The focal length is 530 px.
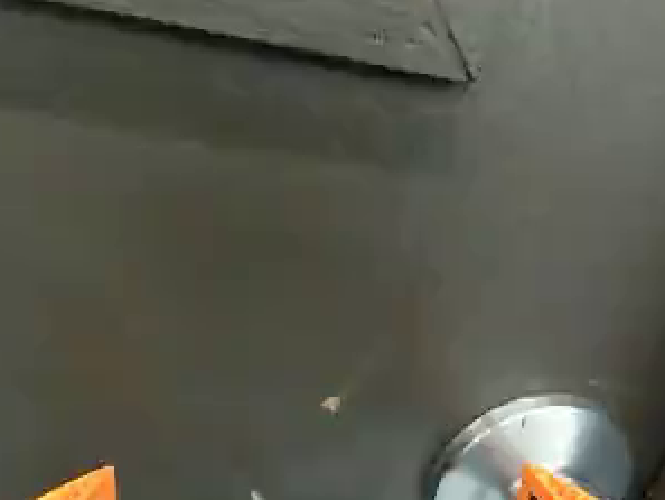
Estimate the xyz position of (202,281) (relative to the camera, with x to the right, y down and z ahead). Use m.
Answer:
(-0.045, 0.011, 0.181)

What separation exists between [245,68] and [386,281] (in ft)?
0.264

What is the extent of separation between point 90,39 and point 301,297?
97mm

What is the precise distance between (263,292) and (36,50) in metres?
0.094

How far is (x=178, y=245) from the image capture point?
0.580ft

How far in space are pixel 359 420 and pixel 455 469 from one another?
0.046m

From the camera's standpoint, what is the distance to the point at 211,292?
0.599 ft

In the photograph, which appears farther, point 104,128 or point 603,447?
point 603,447

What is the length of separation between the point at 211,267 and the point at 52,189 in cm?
5.3

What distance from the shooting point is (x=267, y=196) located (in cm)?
17.7

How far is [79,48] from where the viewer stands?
15.9 cm

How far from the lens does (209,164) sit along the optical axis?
0.566 feet

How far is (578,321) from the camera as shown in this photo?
207 millimetres

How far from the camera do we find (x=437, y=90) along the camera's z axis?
17.7 cm

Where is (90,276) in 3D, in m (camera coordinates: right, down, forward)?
(-0.080, 0.009, 0.175)

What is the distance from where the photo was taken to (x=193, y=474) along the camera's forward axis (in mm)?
199

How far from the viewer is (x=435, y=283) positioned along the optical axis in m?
0.194

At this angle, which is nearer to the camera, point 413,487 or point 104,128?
point 104,128

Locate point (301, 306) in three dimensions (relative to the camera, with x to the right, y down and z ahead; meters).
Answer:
(-0.012, 0.020, 0.189)

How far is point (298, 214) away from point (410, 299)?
51 millimetres
